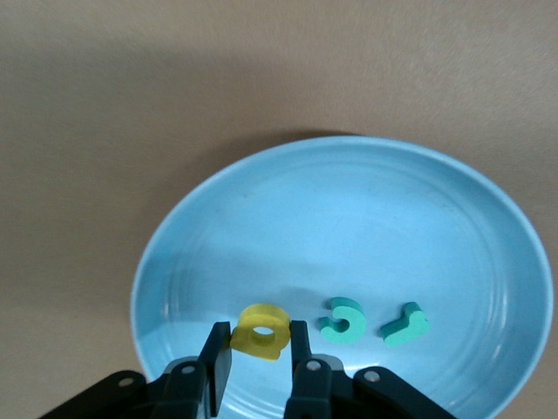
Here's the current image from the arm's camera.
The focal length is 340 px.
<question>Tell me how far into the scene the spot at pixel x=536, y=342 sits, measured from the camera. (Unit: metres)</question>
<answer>0.160</answer>
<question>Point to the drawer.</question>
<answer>Not in the image.</answer>
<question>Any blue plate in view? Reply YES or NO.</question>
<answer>YES.</answer>
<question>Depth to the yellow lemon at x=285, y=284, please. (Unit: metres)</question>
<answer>Not in this picture.</answer>
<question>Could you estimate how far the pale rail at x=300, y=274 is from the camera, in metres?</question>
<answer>Not in view.</answer>
